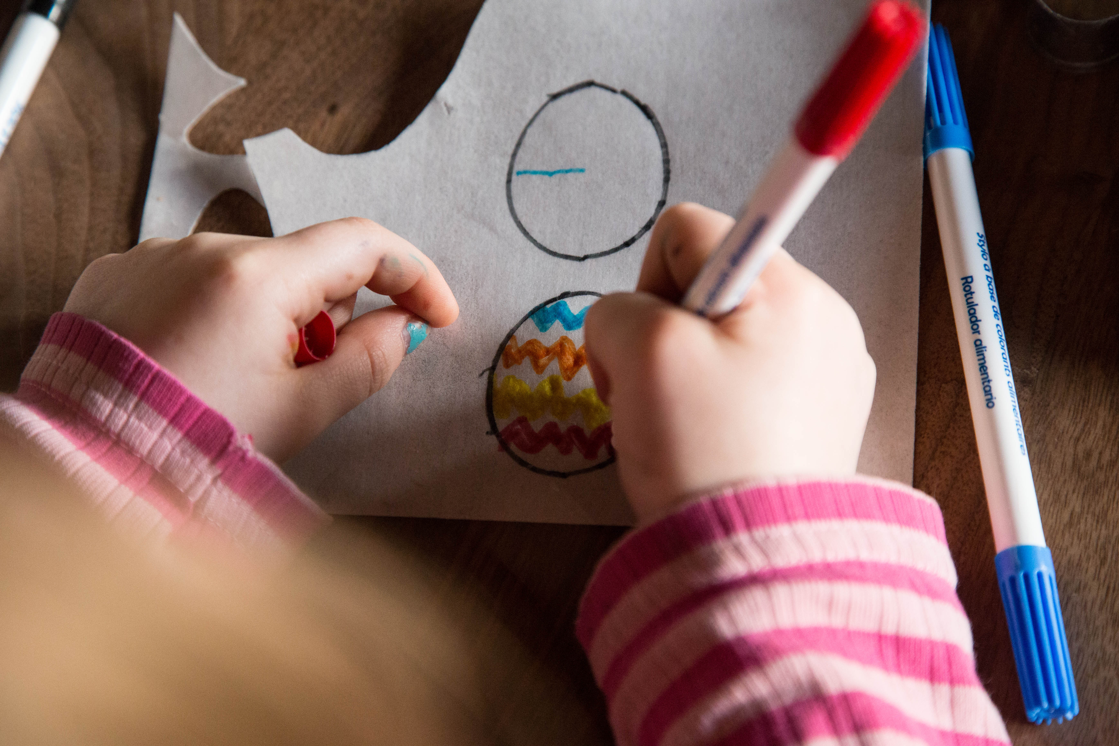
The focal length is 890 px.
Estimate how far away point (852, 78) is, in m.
0.113
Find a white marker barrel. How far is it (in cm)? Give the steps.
Location: (986, 352)
Opposite edges: (946, 148), (1019, 544)
Apparent size = sqrt((1019 - 946)^2 + (544 - 148)^2) = 403 px
True size: about 8.3 cm
Distance from the camera = focal length * true size / apparent size = 890 * 8.3 / 403 = 18.3 cm
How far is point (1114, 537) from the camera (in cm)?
17.8
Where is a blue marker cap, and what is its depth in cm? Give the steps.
Location: (1037, 632)
Opposite edges: (1019, 547), (1057, 721)
Apparent size = sqrt((1057 - 1019)^2 + (721 - 547)^2) = 178 px
True size: about 3.4 cm
Distance from the camera = focal length * true size / apparent size = 890 * 3.4 / 178 = 17.0 cm
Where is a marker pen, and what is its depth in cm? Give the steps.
Location: (997, 406)
Opposite edges: (930, 37), (1053, 719)
Apparent size = sqrt((1053 - 930)^2 + (719 - 37)^2) = 693 px
True size: about 14.0 cm
Distance from the camera = focal length * true size / apparent size = 890 * 14.0 / 693 = 18.0 cm
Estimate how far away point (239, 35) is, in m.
0.228
